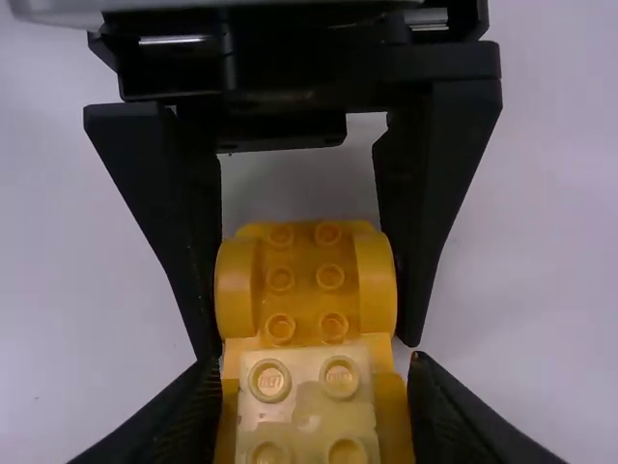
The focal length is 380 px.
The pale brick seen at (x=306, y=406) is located 8 mm from the end effector's fingertips.
